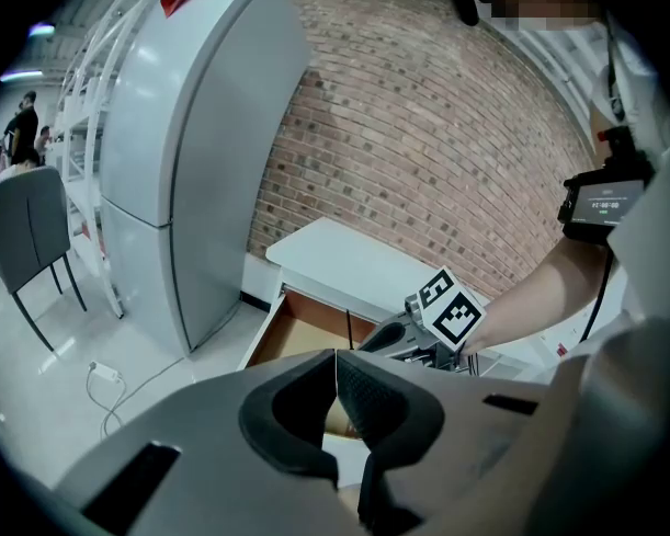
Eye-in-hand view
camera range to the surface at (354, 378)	8 centimetres
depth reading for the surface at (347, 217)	84 centimetres
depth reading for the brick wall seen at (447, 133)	60 centimetres
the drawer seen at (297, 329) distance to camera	48 centimetres
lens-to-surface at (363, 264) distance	48 centimetres
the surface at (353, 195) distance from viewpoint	79 centimetres
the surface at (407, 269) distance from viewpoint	65 centimetres
